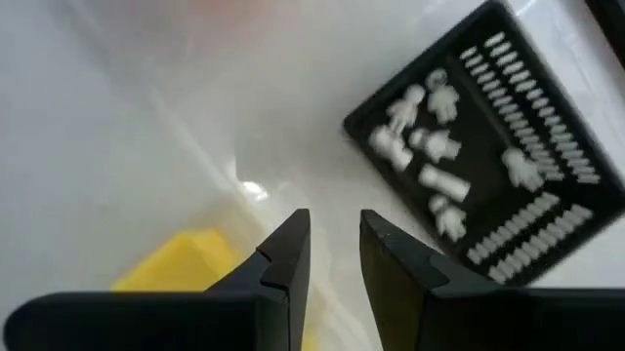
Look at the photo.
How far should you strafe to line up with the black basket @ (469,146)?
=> Right 10.6 centimetres
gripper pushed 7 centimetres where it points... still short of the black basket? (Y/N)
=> Y
